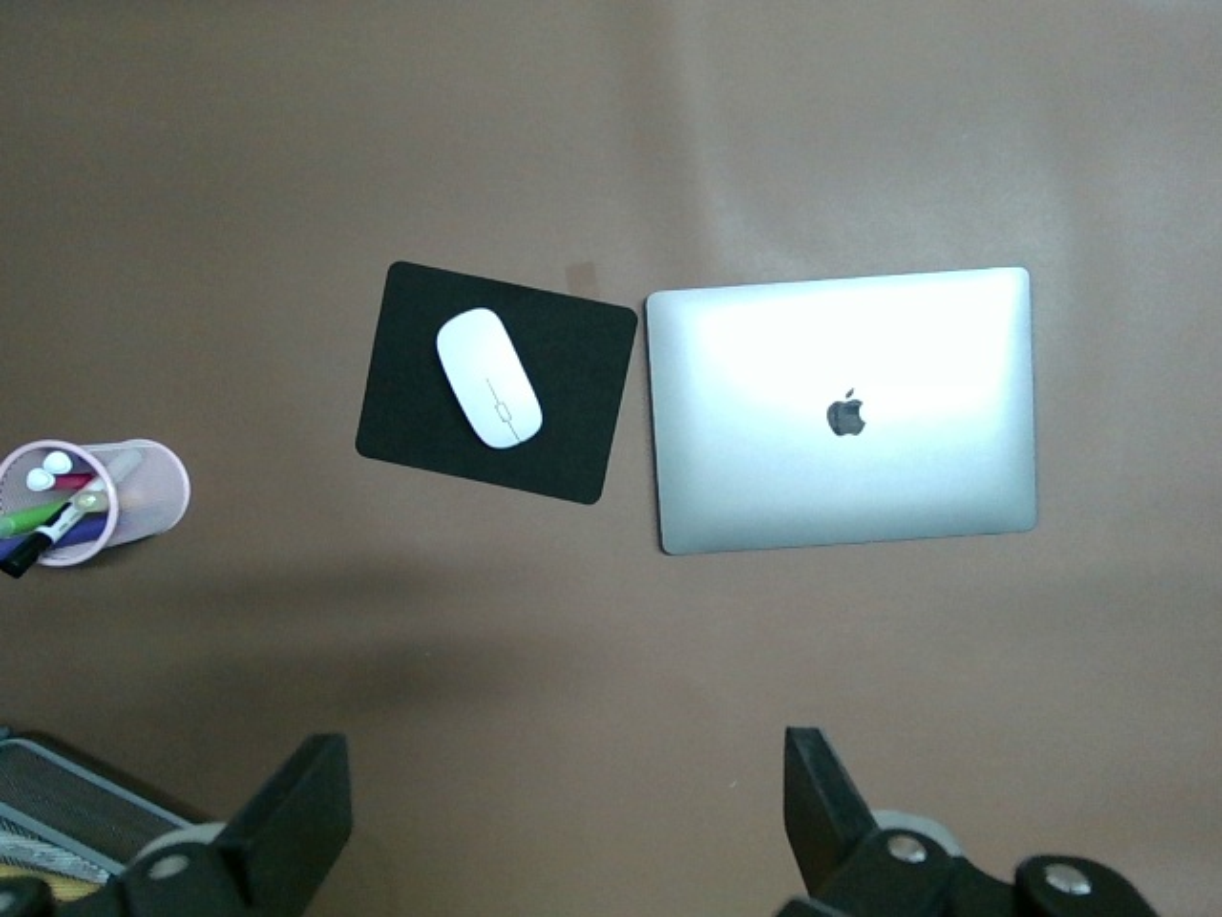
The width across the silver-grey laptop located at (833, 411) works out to 20.9 cm.
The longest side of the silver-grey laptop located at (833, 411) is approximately 30.2 cm.
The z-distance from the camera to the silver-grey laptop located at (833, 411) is 59.0 cm.
